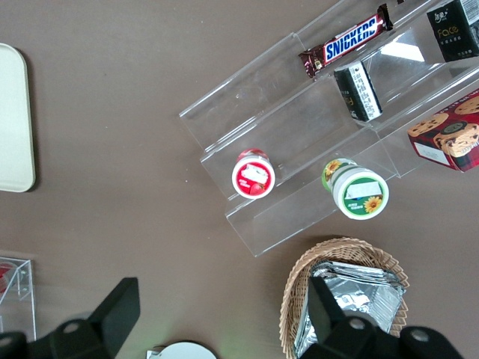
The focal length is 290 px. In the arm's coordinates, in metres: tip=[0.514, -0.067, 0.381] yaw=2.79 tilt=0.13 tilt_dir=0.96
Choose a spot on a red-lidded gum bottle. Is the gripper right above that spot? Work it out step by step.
Red-lidded gum bottle: pixel (252, 174)
Spot straight below the gripper: (241, 178)
Error right in the picture: about 0.014 m
Error up in the picture: about 0.004 m
Picture right, in the arm's axes = (cos(yaw), sin(yaw)) = (cos(2.79), sin(2.79)) = (-0.939, 0.344)
Picture up, in the arm's axes = (-sin(yaw), cos(yaw)) = (-0.344, -0.939)
Move = error right * picture right + error up * picture up = 0.014 * (-0.939, 0.344) + 0.004 * (-0.344, -0.939) = (-0.015, 0.001) m
Goal = tip + move = (0.514, -0.067) + (-0.015, 0.001) = (0.499, -0.066) m
Distance to move = sqrt((-0.015)^2 + 0.001^2) = 0.015 m
Lined up (within 0.02 m)? 0.015 < 0.02, so yes
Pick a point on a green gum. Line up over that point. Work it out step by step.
Green gum: pixel (358, 193)
Spot straight below the gripper: (241, 178)
Error right in the picture: about 0.126 m
Error up in the picture: about -0.003 m
Picture right, in the arm's axes = (cos(yaw), sin(yaw)) = (cos(2.79), sin(2.79)) = (-0.939, 0.344)
Picture up, in the arm's axes = (-sin(yaw), cos(yaw)) = (-0.344, -0.939)
Move = error right * picture right + error up * picture up = 0.126 * (-0.939, 0.344) + (-0.003) * (-0.344, -0.939) = (-0.117, 0.046) m
Goal = tip + move = (0.514, -0.067) + (-0.117, 0.046) = (0.397, -0.021) m
Distance to move = sqrt((-0.117)^2 + 0.046^2) = 0.126 m
Lined up before moving (within 0.02 m)? 0.126 >= 0.02, so no
